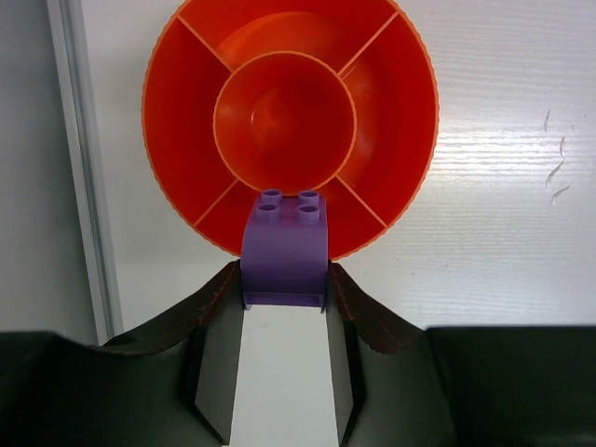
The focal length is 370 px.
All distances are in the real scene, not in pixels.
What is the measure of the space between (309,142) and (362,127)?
1.34 inches

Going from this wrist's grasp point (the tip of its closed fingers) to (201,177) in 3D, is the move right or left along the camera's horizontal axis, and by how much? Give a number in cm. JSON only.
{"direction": "left", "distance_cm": 5.0}

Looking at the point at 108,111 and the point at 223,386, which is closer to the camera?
the point at 223,386

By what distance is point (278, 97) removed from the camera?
225 mm

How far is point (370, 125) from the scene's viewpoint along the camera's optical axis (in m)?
0.22

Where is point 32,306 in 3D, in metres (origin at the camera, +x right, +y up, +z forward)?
(-0.237, -0.073, 0.317)

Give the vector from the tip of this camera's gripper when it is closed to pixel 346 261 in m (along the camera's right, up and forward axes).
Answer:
(0.044, -0.012, 0.148)

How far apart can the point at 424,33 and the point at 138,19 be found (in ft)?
0.66

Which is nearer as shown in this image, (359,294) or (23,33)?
(359,294)

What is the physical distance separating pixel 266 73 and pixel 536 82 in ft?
0.67

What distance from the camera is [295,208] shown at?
0.16 m

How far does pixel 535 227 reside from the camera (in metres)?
0.29

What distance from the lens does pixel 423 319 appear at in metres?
0.31

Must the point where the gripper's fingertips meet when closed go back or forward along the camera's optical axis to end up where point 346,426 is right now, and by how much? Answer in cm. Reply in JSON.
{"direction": "back", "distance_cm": 6.9}

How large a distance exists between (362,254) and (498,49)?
0.582 feet

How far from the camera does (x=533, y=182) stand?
10.90 inches

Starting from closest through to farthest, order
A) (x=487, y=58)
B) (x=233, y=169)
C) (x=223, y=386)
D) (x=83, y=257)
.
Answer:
(x=223, y=386)
(x=233, y=169)
(x=487, y=58)
(x=83, y=257)

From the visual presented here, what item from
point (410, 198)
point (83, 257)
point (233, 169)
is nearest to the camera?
point (233, 169)

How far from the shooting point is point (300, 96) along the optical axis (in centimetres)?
22.2

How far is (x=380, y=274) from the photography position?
0.30 metres

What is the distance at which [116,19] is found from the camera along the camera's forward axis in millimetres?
257

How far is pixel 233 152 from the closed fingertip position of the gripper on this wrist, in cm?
6.6

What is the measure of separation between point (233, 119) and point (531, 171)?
0.23 m

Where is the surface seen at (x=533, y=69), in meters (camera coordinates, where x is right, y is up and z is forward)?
(0.165, 0.110, 0.257)

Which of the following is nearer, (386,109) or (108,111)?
(386,109)

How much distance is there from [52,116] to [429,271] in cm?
35.3

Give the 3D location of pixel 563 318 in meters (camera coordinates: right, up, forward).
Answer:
(0.221, -0.079, 0.304)
